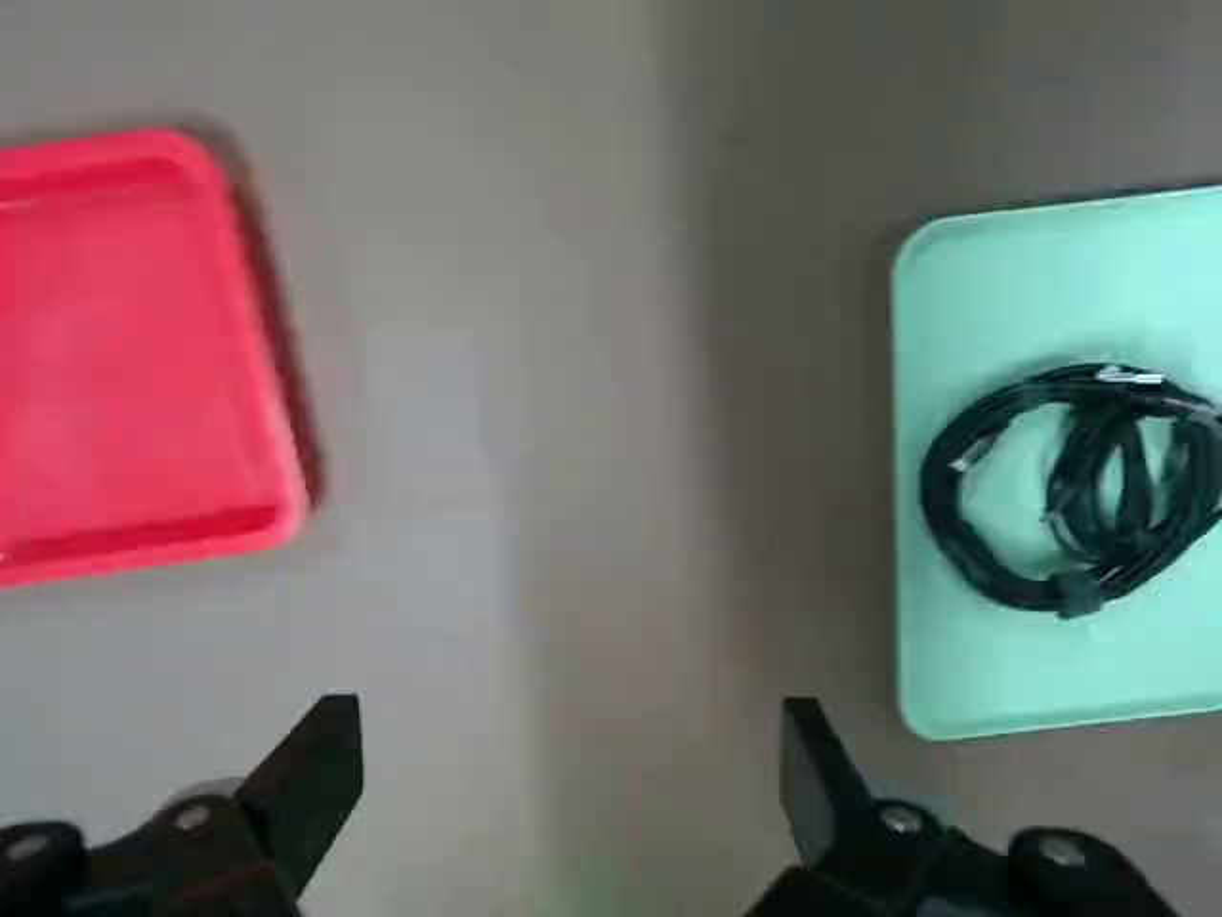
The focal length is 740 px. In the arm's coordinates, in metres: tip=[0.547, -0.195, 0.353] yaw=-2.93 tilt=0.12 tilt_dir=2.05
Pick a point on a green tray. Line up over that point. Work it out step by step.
Green tray: pixel (1007, 295)
Going straight down, the gripper lands at: (594, 419)
Error right in the picture ≈ 0.270 m
Error up in the picture ≈ 0.081 m
Picture right, in the arm's axes = (cos(yaw), sin(yaw)) = (cos(-2.93), sin(-2.93)) = (-0.978, -0.210)
Picture up, in the arm's axes = (-sin(yaw), cos(yaw)) = (0.210, -0.978)
Move = error right × picture right + error up × picture up = 0.270 × (-0.978, -0.210) + 0.081 × (0.210, -0.978) = (-0.247, -0.136) m
Goal = tip + move = (0.547, -0.195) + (-0.247, -0.136) = (0.300, -0.331) m
Distance to move = √((-0.247)² + (-0.136)²) = 0.282 m
Already lined up (within 0.02 m)? 0.282 ≥ 0.02, so no
